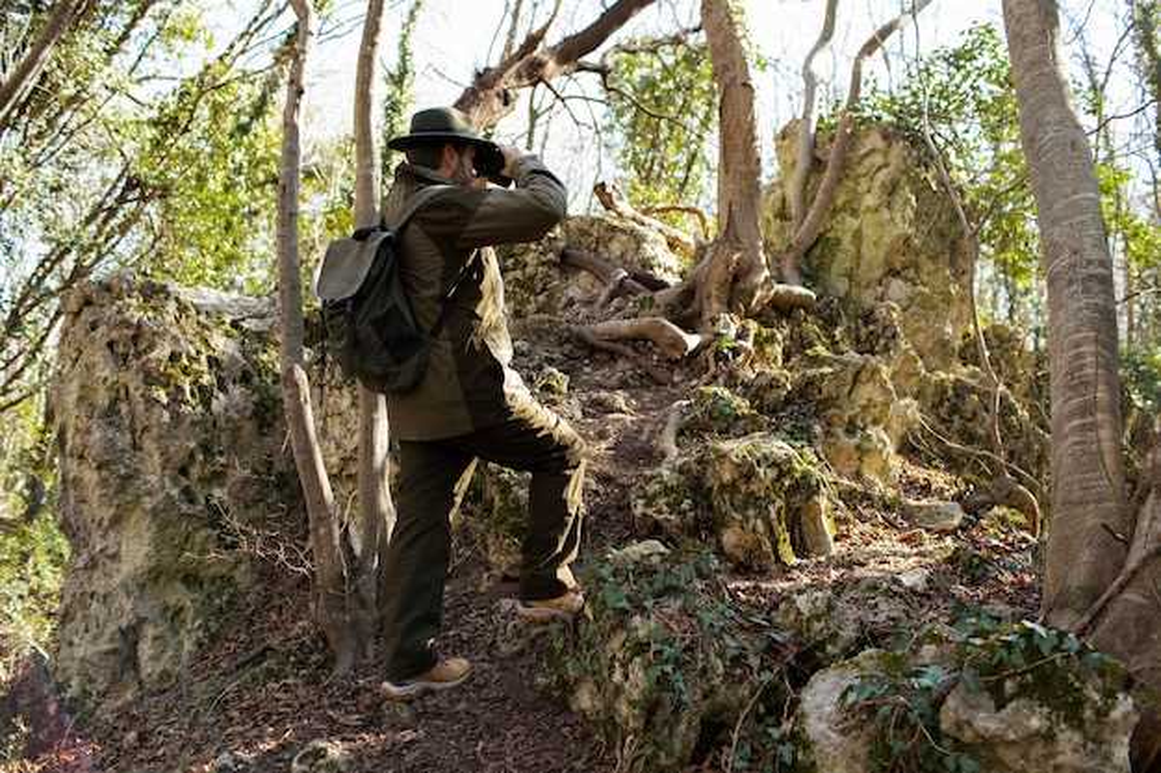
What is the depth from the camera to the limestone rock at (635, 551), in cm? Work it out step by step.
Edge pixels: (609, 554), (670, 550)
Actual size parallel to the image plane ≈ 31.1 cm
Size in pixels = √((670 − 609)² + (554 − 550)²) = 61 px
Focal length ≈ 900 px
Distance from the camera = focal length × actual size ÷ size in pixels = 900 × 31.1 ÷ 61 = 458.9 cm
